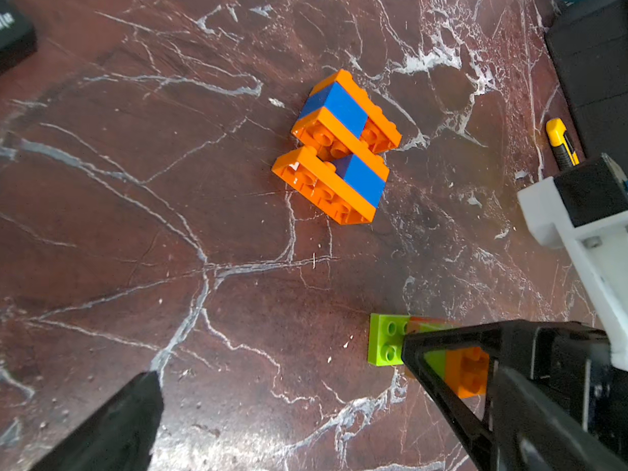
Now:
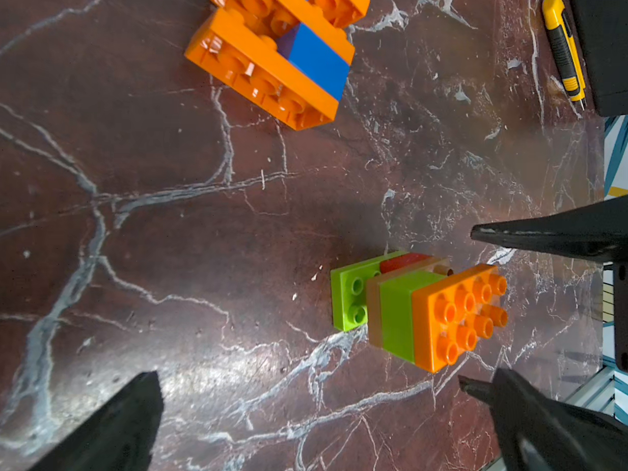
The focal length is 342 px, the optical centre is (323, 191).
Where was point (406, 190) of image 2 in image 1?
[424, 278]
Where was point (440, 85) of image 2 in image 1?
[455, 192]
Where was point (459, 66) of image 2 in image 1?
[472, 176]
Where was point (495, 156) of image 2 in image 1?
[504, 253]
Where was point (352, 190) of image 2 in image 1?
[380, 275]
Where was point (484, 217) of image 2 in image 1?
[494, 308]
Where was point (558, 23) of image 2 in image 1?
[561, 142]
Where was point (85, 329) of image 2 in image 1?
[185, 362]
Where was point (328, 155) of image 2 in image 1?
[362, 245]
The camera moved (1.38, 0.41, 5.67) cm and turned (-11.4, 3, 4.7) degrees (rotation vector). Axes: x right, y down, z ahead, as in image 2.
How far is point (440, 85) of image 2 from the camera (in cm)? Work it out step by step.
Match in image 1: (455, 192)
Lens distortion: small, but non-square pixels can throw off triangulation
Depth by eye ~ 27.1 cm
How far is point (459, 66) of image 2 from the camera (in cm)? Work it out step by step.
Match in image 1: (472, 176)
Lens distortion: small, but non-square pixels can throw off triangulation
Depth by eye ~ 28.9 cm
